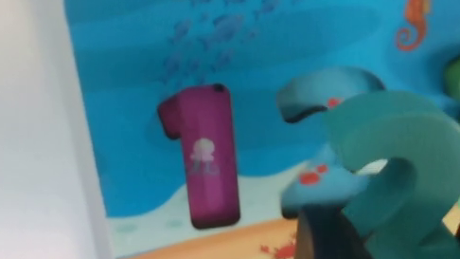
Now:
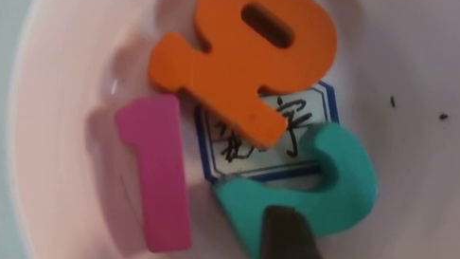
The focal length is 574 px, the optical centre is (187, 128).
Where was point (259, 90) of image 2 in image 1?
out of view
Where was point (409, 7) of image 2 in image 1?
out of view
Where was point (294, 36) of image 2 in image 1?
out of view
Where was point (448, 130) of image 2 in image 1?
out of view
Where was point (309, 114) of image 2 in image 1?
out of view
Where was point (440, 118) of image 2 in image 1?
out of view
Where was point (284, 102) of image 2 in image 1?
out of view
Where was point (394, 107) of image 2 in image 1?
out of view
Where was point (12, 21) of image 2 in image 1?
out of view
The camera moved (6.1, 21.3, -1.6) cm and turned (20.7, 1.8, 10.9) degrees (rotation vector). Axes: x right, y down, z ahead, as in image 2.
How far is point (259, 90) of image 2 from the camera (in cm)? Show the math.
Match in image 1: out of view, so can't triangulate
Depth ~ 14.4 cm
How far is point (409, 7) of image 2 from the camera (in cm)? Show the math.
Match in image 1: out of view, so can't triangulate
Depth ~ 14.7 cm
